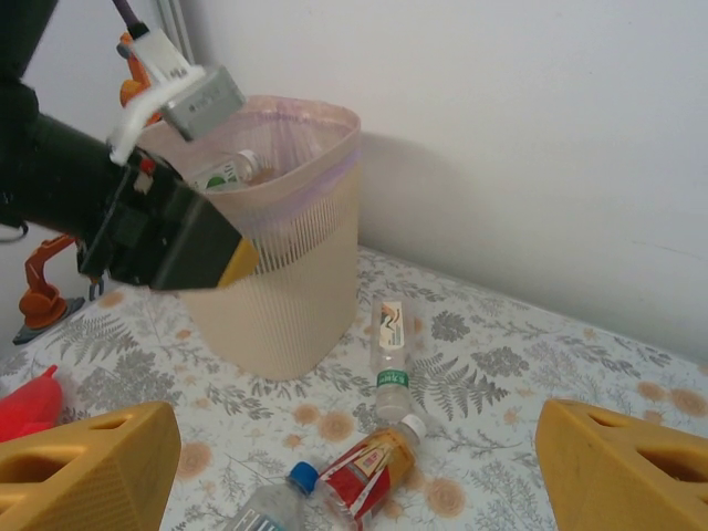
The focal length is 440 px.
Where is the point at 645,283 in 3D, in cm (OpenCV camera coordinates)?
(41.4, 2.7, 61.6)

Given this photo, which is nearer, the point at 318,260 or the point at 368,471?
the point at 368,471

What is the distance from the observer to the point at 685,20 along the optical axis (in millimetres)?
447

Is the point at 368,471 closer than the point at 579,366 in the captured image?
Yes

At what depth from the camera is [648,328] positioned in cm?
64.8

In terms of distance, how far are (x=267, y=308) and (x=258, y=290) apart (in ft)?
0.095

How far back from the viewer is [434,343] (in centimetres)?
62.6

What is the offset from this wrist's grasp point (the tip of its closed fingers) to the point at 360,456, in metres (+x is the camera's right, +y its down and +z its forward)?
(0.004, 0.159, 0.345)

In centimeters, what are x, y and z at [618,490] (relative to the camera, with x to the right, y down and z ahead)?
(4.1, 3.5, 6.7)

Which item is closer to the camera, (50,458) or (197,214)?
(50,458)

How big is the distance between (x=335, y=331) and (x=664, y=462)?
547 mm

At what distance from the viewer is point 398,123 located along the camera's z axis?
2.295 feet

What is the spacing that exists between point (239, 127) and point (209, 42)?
0.339 metres

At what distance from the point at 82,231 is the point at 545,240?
617mm

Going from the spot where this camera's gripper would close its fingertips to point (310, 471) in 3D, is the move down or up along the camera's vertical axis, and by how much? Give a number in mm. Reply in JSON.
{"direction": "down", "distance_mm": 180}

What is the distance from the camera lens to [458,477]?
47.3cm

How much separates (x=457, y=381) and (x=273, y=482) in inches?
10.18

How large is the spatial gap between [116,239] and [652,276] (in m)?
0.659

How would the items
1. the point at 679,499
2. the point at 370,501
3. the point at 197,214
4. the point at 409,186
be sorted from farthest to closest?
the point at 409,186 > the point at 370,501 > the point at 197,214 > the point at 679,499

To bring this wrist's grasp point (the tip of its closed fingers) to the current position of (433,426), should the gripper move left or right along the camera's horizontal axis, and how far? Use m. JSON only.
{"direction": "right", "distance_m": 0.093}

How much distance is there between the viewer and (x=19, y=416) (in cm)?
49.6

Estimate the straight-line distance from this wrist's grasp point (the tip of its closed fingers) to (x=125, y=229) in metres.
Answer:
0.183

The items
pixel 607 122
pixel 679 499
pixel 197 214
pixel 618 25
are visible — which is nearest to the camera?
pixel 679 499

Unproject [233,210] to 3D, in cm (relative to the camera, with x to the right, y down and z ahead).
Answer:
(-11.1, -4.9, 39.9)

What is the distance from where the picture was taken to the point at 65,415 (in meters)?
0.564

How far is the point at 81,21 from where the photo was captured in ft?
2.163

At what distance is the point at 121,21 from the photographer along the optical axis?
2.337 feet
